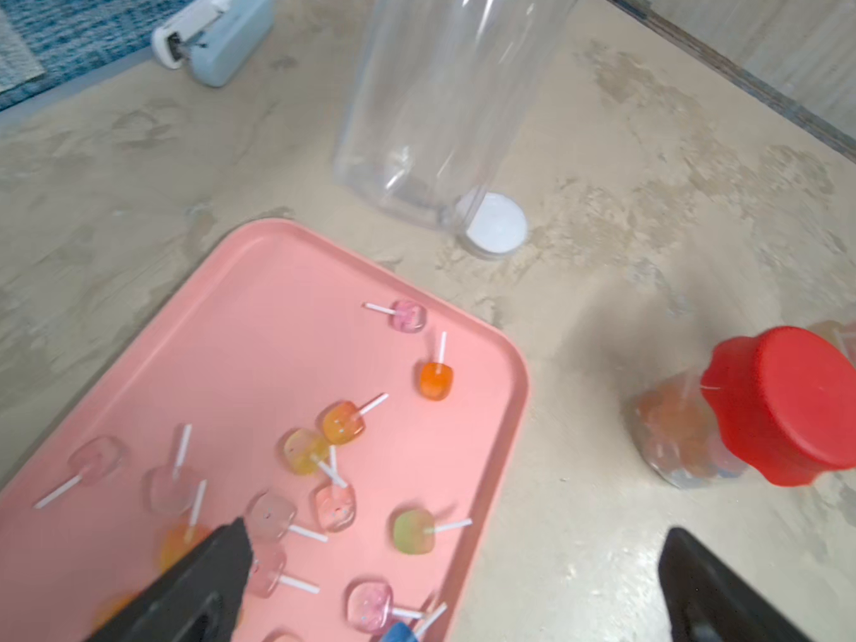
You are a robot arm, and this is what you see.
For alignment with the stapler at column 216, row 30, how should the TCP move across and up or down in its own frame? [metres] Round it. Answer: left: 0.19 metres, up: 0.12 metres
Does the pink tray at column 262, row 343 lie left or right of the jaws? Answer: left
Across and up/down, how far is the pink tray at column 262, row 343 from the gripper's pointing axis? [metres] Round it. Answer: left: 0.12 metres, down: 0.05 metres
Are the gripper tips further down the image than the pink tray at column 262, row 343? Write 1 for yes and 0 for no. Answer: 1
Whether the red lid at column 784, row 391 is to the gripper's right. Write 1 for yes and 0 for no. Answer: 1
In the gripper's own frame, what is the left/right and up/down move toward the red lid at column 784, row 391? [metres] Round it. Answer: right: 0.15 metres, down: 0.03 metres
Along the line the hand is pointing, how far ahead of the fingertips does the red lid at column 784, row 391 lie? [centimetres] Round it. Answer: 9 centimetres
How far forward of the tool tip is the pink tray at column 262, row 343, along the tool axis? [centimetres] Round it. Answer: 16 centimetres
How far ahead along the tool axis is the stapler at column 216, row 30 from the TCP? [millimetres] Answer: 333 millimetres
